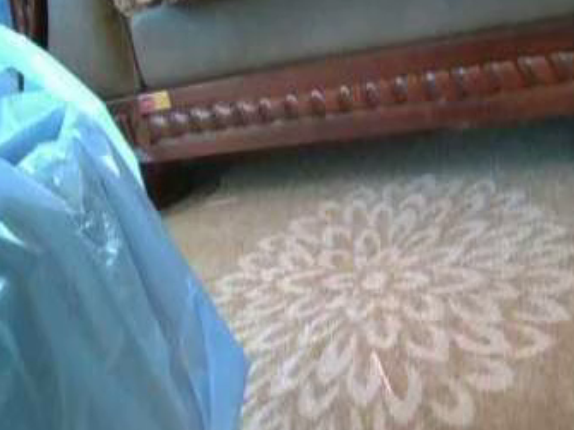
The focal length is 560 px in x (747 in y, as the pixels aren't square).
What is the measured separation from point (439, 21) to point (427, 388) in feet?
1.151

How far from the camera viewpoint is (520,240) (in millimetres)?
608

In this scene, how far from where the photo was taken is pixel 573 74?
600 millimetres

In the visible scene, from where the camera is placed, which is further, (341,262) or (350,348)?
(341,262)

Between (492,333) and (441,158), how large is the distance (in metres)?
0.373

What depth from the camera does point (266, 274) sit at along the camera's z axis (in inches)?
28.96

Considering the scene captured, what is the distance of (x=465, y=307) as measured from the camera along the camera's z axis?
0.549m

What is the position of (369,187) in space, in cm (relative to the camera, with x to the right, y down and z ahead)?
(12.5, -3.1, 84.3)

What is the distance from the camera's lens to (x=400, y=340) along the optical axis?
1.786ft

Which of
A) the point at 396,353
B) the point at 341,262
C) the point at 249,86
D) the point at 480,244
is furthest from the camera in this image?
the point at 249,86

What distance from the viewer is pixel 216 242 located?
857 millimetres

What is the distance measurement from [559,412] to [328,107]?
450mm

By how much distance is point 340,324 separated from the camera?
1.969 feet

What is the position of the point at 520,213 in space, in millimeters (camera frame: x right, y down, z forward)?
(283, -3, 651)

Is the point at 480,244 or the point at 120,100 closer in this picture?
the point at 480,244

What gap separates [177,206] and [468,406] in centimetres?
68.6

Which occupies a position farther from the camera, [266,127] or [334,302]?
[266,127]

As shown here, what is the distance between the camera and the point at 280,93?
2.604 ft

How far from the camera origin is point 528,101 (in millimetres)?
634

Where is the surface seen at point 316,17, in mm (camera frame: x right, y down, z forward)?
(41, -186, 743)

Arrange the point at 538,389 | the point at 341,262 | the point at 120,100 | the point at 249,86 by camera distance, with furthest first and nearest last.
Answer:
the point at 120,100 → the point at 249,86 → the point at 341,262 → the point at 538,389

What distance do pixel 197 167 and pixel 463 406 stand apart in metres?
0.802

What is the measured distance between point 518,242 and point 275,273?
0.307m
